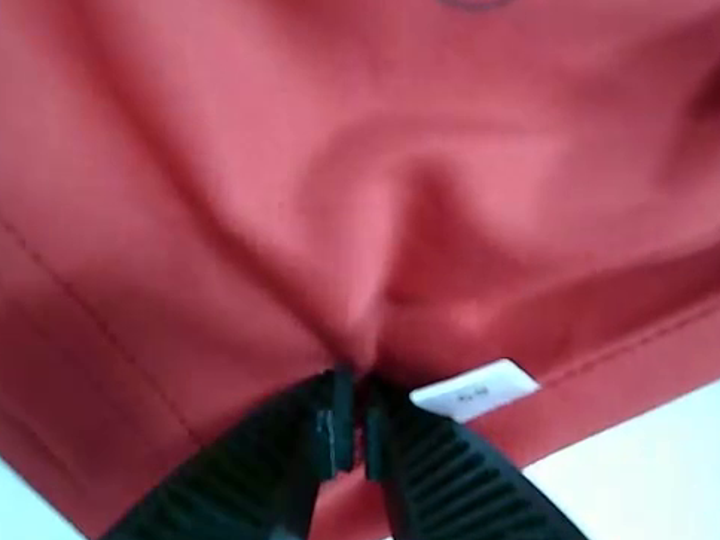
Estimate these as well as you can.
the small white label at 475,390 distance from lens (m)	0.121
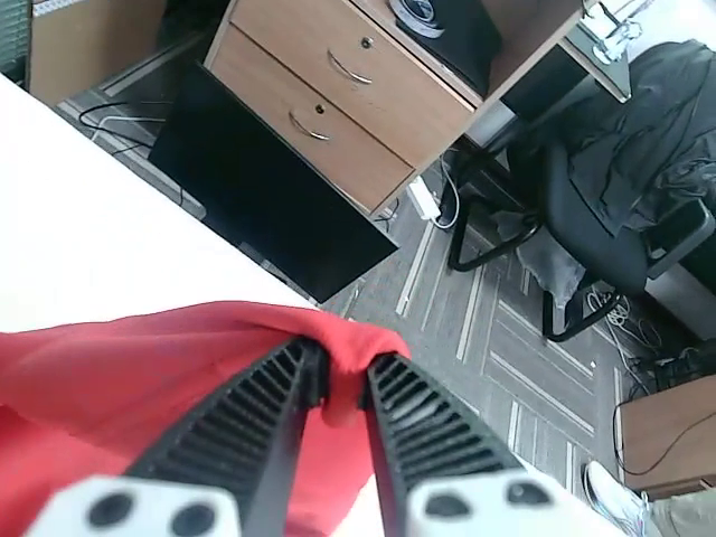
the chair at 580,222 distance from lens (m)	1.407
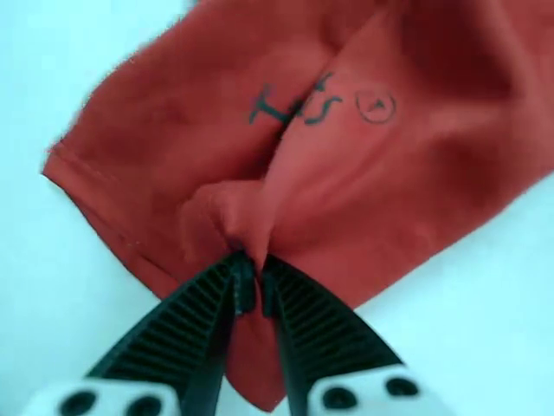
the surface at 83,128 distance from lens (m)	0.177
